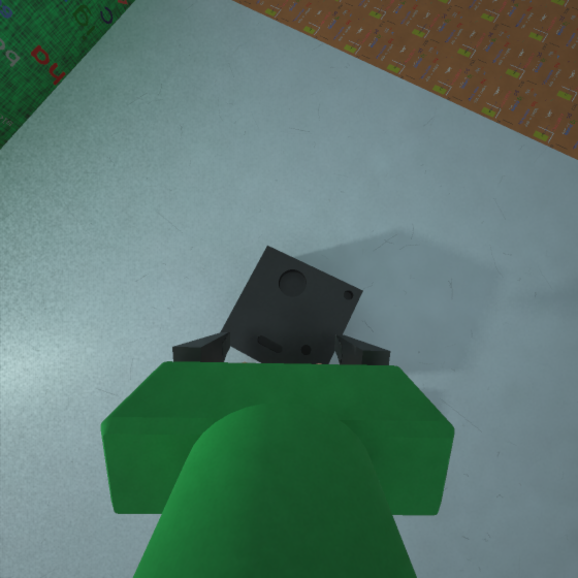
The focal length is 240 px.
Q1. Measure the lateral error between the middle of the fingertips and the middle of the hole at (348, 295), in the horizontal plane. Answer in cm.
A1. Around 6.6 cm

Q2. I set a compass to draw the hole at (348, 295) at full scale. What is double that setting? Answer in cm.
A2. Around 0.9 cm

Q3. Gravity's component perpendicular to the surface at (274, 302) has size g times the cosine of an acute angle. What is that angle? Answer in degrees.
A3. Around 0 degrees

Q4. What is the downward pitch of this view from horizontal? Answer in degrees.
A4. Around 80 degrees

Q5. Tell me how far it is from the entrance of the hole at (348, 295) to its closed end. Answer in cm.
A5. Around 0.8 cm

